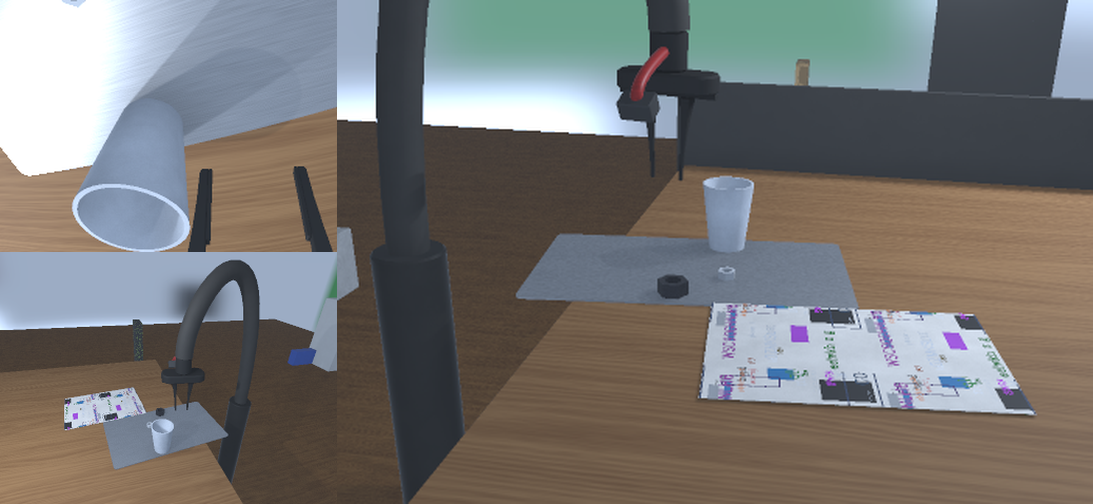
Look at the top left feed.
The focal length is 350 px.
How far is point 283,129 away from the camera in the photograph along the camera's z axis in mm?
258

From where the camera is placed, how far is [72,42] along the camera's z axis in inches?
9.02

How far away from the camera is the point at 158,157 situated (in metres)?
0.201

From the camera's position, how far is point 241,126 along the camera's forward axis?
25.8 centimetres

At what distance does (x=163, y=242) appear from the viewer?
215 mm

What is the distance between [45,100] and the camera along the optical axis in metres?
0.265

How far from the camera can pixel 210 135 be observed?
0.875 ft

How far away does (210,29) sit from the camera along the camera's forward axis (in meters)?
0.211
